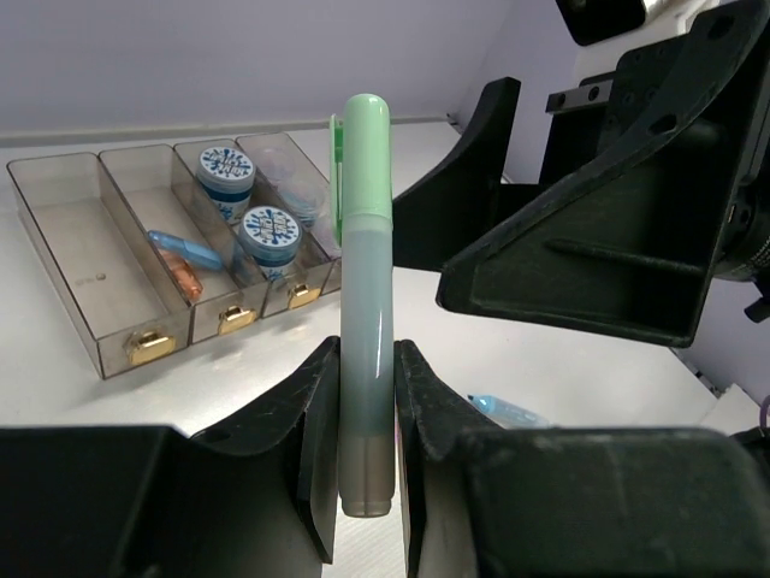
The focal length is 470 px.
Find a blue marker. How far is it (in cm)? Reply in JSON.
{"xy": [181, 247], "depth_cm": 47.8}
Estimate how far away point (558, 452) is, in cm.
3.4
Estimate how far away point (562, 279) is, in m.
0.138
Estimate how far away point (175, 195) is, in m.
0.565
